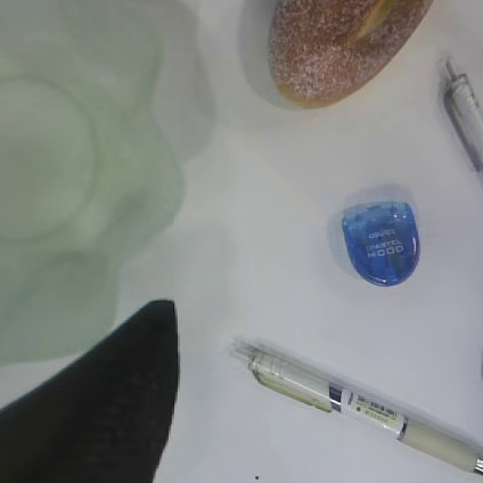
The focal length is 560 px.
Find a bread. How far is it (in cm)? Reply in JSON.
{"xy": [358, 16], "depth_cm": 24.1}
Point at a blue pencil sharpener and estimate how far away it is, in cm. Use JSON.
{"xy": [381, 243], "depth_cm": 27.3}
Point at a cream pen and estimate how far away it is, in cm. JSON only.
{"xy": [367, 408], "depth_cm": 28.2}
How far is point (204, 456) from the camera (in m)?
0.297
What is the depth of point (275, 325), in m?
0.296
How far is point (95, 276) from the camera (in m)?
0.304
